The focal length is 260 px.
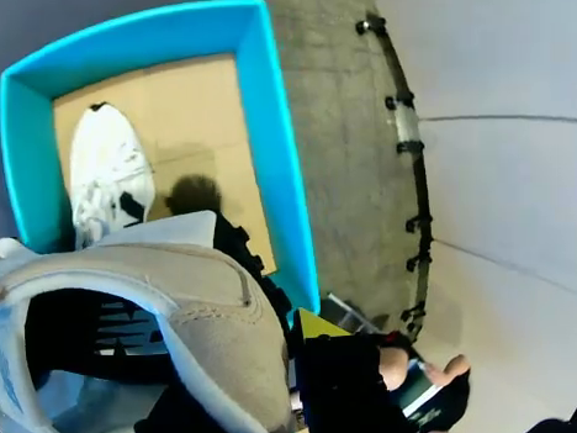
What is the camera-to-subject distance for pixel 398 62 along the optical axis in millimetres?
1382

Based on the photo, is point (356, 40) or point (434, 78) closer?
point (434, 78)

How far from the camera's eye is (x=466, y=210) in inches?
50.77

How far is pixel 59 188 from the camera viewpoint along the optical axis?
24.6cm

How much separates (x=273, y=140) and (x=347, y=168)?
1.153m

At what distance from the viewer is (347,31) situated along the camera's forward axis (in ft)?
3.935

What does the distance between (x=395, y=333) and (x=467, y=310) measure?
87.7cm

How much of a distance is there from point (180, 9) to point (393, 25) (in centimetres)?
154.0

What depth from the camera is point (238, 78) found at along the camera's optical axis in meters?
0.333

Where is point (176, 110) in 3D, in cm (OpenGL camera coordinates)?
(-15.3, 14.7, -31.4)

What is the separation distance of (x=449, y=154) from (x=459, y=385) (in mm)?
1239

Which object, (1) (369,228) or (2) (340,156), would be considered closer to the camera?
(2) (340,156)

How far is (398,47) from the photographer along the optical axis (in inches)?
48.03

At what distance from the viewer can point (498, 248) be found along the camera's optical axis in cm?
111.8

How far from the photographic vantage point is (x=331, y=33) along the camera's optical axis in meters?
1.169

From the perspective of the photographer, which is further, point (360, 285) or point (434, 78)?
point (360, 285)

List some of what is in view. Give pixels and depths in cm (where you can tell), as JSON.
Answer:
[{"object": "shoe", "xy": [212, 305]}, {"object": "open shoebox", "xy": [274, 121], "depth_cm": 25.9}]

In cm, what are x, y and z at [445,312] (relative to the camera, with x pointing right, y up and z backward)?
(121.6, -73.8, -164.0)
